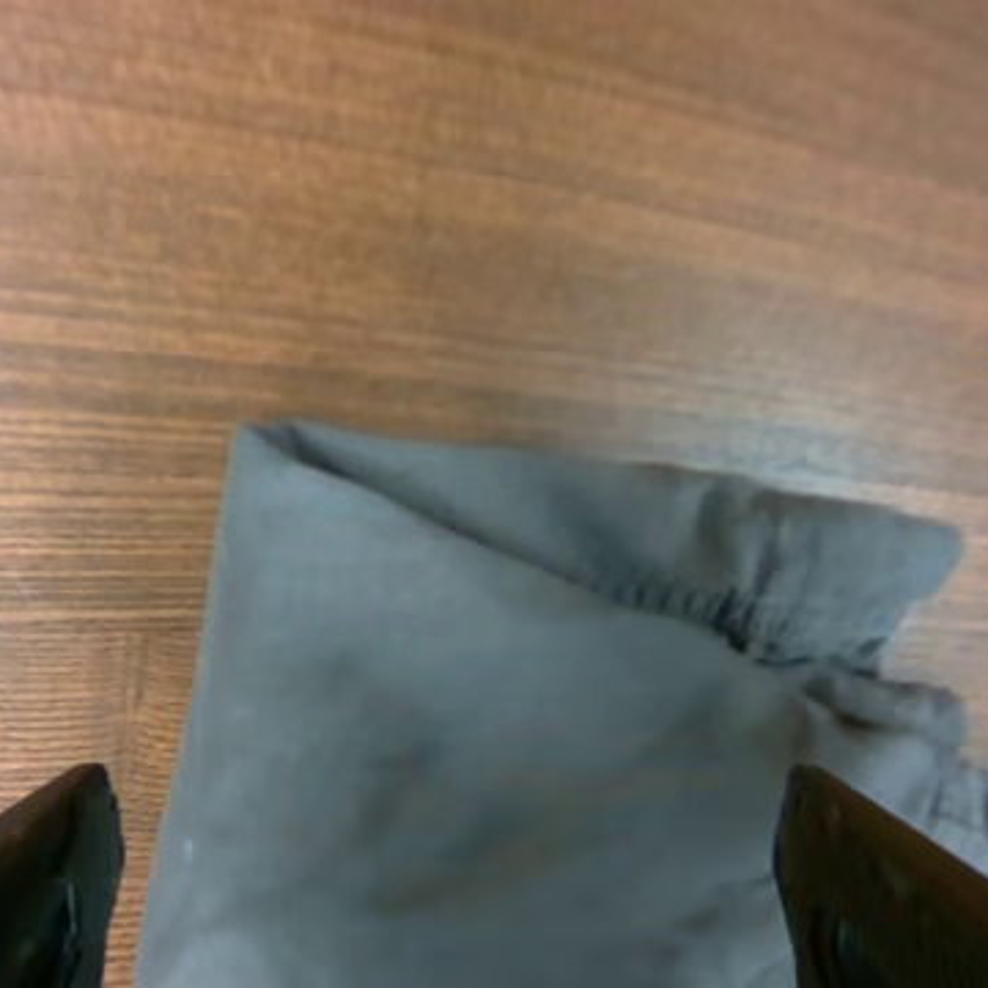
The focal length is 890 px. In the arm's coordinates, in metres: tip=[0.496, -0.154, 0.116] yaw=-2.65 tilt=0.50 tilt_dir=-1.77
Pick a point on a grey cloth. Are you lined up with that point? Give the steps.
Grey cloth: pixel (539, 649)
Where the gripper would land: (282, 601)
Offset right in the picture: about 0.064 m
Offset up in the picture: about -0.015 m
Picture right, in the arm's axes = (cos(yaw), sin(yaw)) = (cos(-2.65), sin(-2.65)) = (-0.882, -0.472)
Picture up, in the arm's axes = (-sin(yaw), cos(yaw)) = (0.472, -0.882)
Move = offset right * picture right + offset up * picture up = 0.064 * (-0.882, -0.472) + (-0.015) * (0.472, -0.882) = (-0.064, -0.017) m
Goal = tip + move = (0.496, -0.154) + (-0.064, -0.017) = (0.432, -0.171) m
Length of the move = sqrt((-0.064)^2 + (-0.017)^2) = 0.066 m
Lined up (within 0.02 m)? 0.066 >= 0.02, so no
